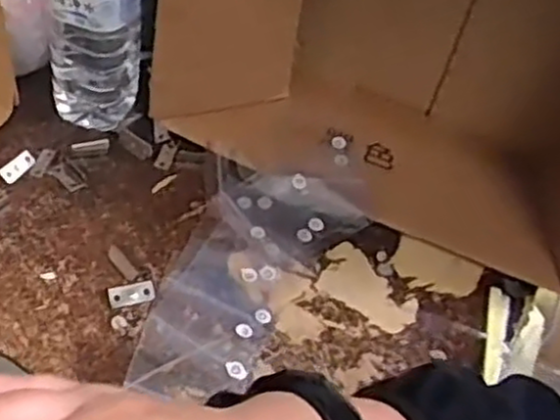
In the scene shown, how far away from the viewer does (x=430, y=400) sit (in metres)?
0.360

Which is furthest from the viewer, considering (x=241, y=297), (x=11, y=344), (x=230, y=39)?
(x=230, y=39)

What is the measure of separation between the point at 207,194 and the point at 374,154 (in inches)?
5.45

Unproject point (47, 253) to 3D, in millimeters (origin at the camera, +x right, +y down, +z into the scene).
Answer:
(-161, 30, 483)

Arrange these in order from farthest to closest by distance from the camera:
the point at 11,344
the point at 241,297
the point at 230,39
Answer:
the point at 230,39 > the point at 241,297 > the point at 11,344

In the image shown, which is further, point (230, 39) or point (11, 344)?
point (230, 39)

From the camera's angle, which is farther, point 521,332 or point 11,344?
point 521,332

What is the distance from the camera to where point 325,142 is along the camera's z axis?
1.936 feet

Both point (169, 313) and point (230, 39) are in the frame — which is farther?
point (230, 39)

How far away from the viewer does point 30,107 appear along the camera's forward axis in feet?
1.849

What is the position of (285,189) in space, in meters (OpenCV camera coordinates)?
(0.000, -0.017, 0.554)

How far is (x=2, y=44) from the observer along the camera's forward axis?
0.512m

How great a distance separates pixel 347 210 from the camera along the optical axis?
549mm

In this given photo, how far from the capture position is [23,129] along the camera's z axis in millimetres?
553

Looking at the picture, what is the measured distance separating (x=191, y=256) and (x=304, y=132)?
0.516 ft

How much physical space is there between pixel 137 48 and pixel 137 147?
7.9 cm

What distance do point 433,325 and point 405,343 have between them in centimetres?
2.4

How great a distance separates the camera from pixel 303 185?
55.4 centimetres

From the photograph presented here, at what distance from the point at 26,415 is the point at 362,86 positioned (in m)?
0.444

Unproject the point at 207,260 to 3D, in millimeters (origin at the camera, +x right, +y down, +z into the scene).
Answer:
(-53, 34, 505)

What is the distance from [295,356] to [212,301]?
0.205 feet

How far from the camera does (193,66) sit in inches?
21.53

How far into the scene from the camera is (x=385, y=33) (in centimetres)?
58.6
